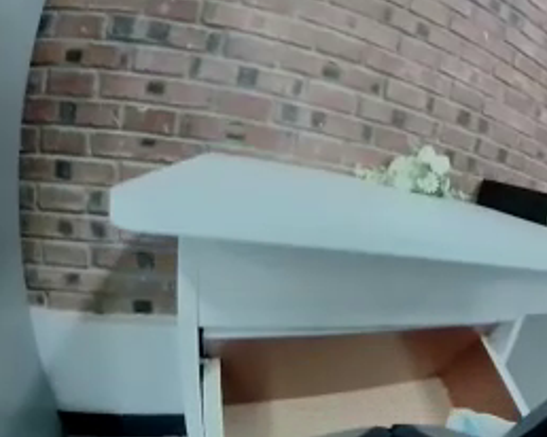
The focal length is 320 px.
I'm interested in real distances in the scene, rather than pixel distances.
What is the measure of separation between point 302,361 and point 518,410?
0.736 ft

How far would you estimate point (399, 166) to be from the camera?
0.65 meters

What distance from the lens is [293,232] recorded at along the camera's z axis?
14.1cm

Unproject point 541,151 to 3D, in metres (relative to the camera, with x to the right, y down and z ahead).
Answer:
(0.861, -0.271, 0.825)

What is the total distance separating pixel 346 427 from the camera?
0.29 m

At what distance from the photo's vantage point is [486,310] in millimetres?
246

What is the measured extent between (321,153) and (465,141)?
1.376 ft

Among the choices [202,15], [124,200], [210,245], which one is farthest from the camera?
[202,15]

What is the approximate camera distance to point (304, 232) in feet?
0.46

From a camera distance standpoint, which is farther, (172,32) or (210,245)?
(172,32)

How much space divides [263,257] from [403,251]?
3.39 inches

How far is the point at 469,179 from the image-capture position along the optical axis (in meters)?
0.82

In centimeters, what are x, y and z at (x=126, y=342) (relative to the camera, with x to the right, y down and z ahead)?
(-37.1, 28.1, 76.8)

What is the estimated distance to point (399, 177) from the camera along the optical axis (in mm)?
634

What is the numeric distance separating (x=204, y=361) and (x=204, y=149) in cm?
56.2

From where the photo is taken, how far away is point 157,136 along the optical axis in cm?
71.4

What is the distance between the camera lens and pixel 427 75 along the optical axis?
29.15 inches

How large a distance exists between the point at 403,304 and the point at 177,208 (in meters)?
0.18

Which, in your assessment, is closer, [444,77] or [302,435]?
[302,435]

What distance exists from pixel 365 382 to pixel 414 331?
0.334 feet

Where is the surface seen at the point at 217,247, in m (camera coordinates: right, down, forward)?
(-0.032, 0.016, 0.193)

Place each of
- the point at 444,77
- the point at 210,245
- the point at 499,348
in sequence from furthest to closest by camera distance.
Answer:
the point at 444,77, the point at 499,348, the point at 210,245

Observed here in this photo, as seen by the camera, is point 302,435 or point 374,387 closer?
point 302,435
